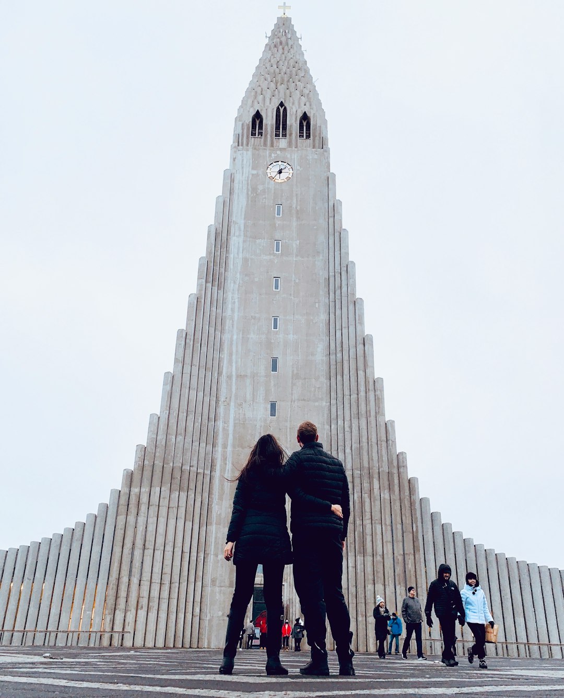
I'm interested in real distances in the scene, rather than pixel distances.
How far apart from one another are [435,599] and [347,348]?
1665 cm

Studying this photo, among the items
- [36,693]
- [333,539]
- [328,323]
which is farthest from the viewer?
[328,323]

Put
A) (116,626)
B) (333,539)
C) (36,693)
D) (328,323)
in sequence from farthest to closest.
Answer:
(328,323), (116,626), (333,539), (36,693)

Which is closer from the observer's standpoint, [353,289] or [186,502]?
[186,502]

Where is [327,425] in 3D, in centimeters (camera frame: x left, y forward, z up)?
(-176, 2456, -300)

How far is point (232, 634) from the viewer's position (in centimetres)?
500

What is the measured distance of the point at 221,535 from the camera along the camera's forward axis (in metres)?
22.4

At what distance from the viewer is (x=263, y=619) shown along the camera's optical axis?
21078 mm

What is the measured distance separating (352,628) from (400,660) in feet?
32.9

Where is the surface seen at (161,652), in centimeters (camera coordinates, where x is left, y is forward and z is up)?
(247, 1285, -620)

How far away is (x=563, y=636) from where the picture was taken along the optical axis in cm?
2177

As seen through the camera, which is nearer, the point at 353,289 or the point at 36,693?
the point at 36,693

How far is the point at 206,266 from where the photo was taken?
26.9 metres

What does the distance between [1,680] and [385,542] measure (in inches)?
782

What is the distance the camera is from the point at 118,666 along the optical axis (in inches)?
225

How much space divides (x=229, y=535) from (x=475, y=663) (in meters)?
7.50

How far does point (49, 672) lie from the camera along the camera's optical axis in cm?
444

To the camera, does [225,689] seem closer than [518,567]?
Yes

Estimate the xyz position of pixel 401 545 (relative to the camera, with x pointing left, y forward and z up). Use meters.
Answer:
(-4.18, 22.05, -6.86)

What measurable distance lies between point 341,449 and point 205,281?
9.09 meters

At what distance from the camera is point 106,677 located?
163 inches

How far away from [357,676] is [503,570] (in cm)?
1988

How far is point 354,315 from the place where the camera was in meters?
26.1
